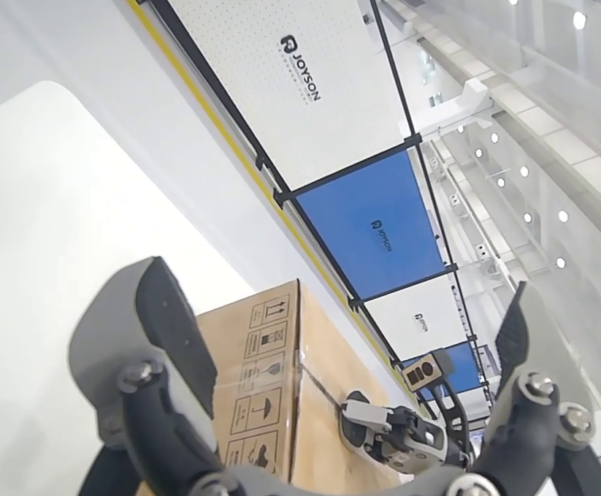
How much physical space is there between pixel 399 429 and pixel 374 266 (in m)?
2.943

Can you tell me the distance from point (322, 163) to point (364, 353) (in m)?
1.886

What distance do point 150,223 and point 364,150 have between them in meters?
2.236

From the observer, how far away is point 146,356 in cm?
8.1

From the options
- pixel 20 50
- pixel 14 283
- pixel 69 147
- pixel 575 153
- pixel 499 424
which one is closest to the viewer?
pixel 499 424

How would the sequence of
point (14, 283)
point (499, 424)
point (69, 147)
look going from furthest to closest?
1. point (69, 147)
2. point (14, 283)
3. point (499, 424)

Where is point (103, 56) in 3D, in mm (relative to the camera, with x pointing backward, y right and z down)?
(-1540, -817, -791)

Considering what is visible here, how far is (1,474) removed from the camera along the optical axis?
239mm

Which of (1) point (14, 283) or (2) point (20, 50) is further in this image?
(2) point (20, 50)

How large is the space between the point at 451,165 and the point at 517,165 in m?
1.456

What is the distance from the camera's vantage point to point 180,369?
0.092 meters

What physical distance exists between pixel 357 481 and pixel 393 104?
2.348 metres

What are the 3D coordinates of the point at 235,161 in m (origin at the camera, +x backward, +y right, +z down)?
(-2.322, -0.412, -0.552)

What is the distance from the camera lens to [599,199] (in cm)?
470.9

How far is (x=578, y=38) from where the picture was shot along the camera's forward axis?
4.663 m

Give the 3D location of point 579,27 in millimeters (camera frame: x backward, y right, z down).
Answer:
(-4568, 4018, -3256)

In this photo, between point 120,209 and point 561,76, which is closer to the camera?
point 120,209

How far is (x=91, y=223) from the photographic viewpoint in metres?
0.388

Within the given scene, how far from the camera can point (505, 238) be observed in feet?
22.042

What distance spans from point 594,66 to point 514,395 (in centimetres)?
674.1

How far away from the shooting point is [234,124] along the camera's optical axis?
250.0cm

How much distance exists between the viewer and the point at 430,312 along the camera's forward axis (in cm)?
358.9

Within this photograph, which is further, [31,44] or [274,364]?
[31,44]
